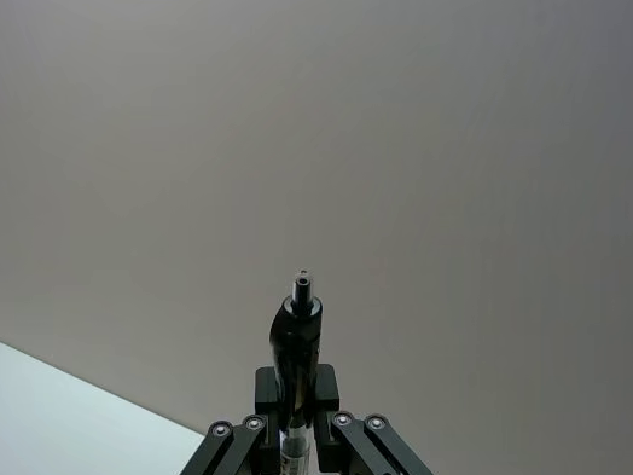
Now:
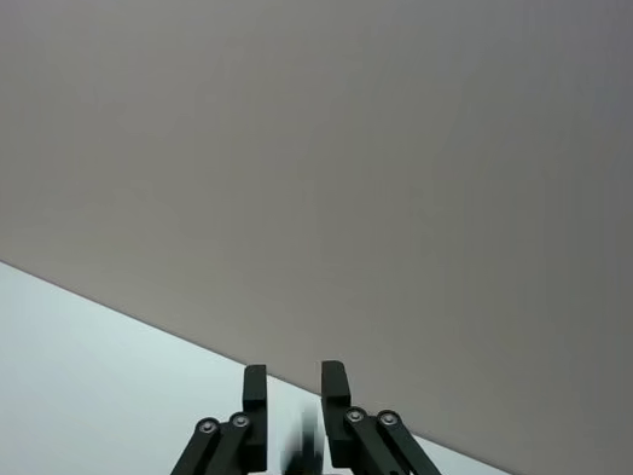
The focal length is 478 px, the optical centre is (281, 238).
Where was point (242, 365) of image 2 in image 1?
hidden
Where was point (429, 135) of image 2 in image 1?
[370, 218]
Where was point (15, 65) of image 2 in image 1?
[10, 142]
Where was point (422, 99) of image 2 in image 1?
[363, 187]
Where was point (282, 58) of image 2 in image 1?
[247, 148]
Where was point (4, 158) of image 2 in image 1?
out of view
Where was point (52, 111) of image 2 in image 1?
[39, 184]
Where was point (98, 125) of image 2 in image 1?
[80, 198]
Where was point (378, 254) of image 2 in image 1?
[328, 324]
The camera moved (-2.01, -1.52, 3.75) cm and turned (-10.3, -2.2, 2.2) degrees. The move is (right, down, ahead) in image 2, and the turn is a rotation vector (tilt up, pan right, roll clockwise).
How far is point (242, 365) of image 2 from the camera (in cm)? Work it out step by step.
Match in image 1: hidden, so can't triangulate
Depth by eye ≈ 52.2 cm
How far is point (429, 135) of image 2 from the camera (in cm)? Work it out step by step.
Match in image 1: (370, 218)
Lens distortion: small
With the camera's turn undone = (370, 218) rotated by (10.3, 2.2, -2.2) degrees = (389, 126)
Disparity in x = 389 - 429 = -40 px
Pixels from centre = 389 - 281 = 108 px
Depth = (focal length × move right - pixels from centre × move ahead) / disparity = (478 × (-2.01) - 108 × 3.75) / (-40) = (-960.78 - 405) / (-40) = -1365.78 / (-40) = 34.1 cm
